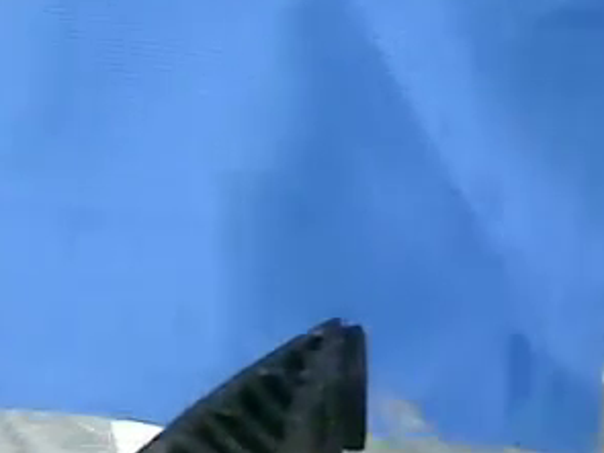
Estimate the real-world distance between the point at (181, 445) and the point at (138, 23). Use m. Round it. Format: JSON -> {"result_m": 0.13}
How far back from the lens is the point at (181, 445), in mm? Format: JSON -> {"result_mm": 107}
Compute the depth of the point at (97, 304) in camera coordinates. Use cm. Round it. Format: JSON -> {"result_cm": 22}
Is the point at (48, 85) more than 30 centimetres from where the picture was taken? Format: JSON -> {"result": false}
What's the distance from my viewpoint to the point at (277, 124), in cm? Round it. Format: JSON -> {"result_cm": 21}
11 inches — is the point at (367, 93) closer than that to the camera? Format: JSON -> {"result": true}
